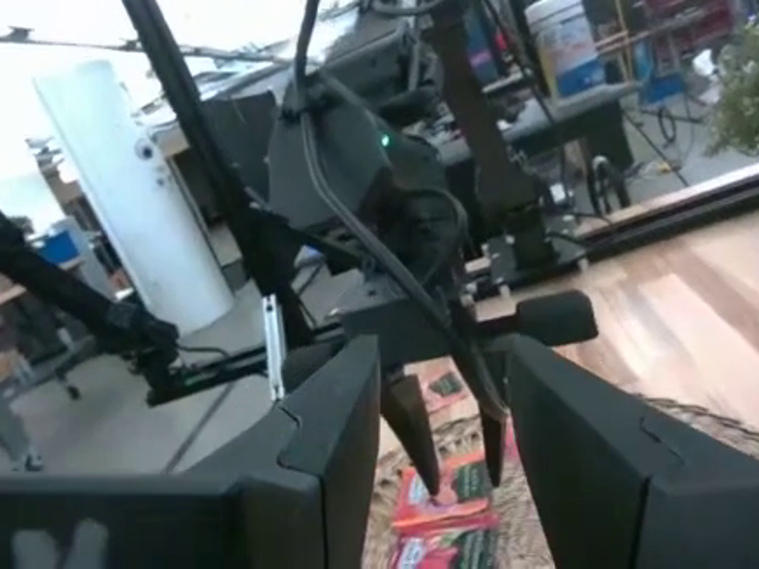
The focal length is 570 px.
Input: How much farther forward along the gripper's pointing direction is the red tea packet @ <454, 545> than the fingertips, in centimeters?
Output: about 19 cm
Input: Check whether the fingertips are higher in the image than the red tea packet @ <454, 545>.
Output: yes
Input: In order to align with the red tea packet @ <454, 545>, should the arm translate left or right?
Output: right
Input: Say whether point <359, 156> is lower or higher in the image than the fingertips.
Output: higher
